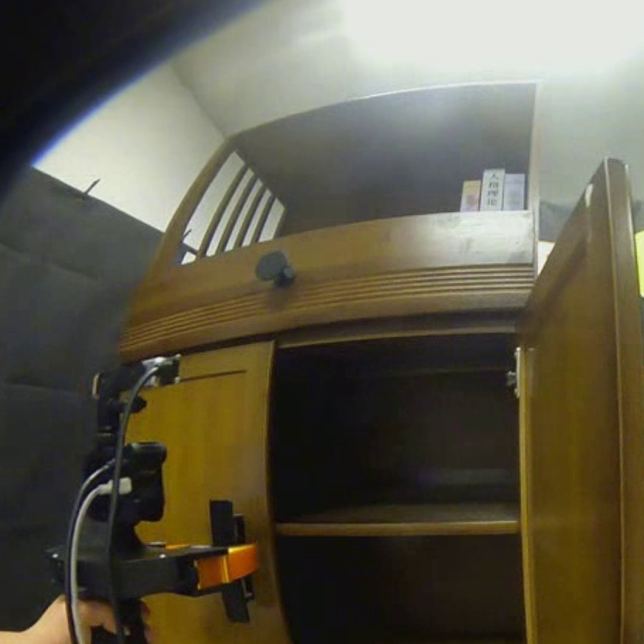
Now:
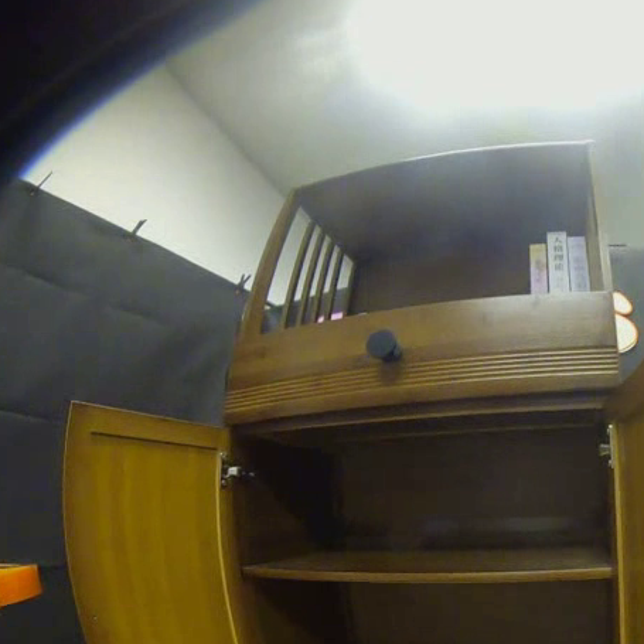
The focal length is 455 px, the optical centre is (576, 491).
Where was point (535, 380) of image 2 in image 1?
[436, 301]
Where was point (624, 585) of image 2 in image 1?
[528, 539]
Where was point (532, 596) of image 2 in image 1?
[447, 562]
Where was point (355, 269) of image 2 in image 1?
[286, 213]
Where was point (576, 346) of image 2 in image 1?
[487, 263]
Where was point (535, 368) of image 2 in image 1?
[438, 289]
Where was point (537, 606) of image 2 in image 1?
[452, 573]
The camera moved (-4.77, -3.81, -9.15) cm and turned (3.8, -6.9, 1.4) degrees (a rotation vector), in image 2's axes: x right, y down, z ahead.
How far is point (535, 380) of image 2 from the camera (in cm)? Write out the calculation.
Same point in image 1: (436, 301)
Lens distortion: too large to triangulate
Depth ≈ 54.1 cm
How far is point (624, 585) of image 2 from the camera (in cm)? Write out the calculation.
Same point in image 1: (528, 539)
Lens distortion: too large to triangulate
Depth ≈ 52.8 cm
